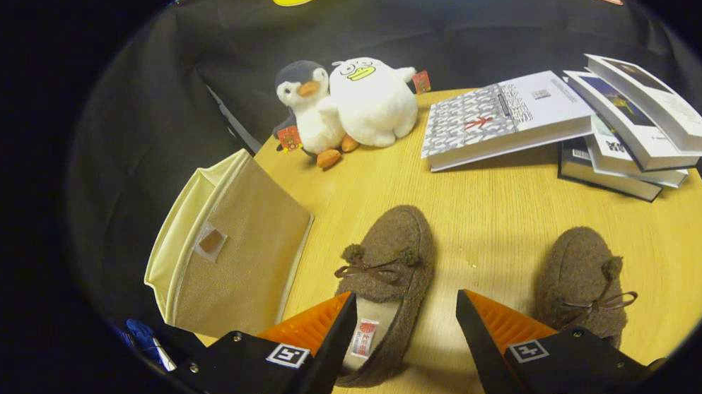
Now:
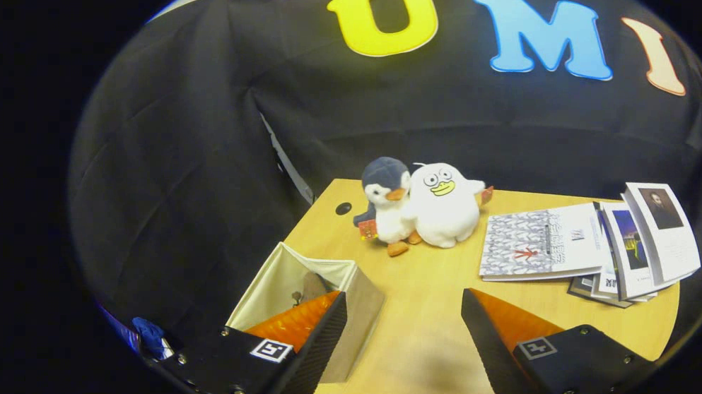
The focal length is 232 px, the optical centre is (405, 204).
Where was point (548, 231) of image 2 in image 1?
[503, 98]
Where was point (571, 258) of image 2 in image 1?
[540, 115]
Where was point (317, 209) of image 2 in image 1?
[261, 154]
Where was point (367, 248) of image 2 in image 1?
[300, 171]
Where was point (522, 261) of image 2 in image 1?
[475, 130]
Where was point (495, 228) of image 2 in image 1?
[438, 112]
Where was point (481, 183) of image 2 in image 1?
[410, 69]
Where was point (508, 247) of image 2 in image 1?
[455, 122]
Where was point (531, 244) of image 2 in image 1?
[484, 113]
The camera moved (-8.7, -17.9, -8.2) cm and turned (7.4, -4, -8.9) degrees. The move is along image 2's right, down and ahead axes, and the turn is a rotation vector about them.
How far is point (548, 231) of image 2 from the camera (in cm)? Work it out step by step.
Same point in image 1: (503, 98)
Lens distortion: too large to triangulate
Depth by eye ≈ 39.5 cm
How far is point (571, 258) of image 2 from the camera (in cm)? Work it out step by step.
Same point in image 1: (540, 115)
Lens distortion: too large to triangulate
Depth by eye ≈ 32.1 cm
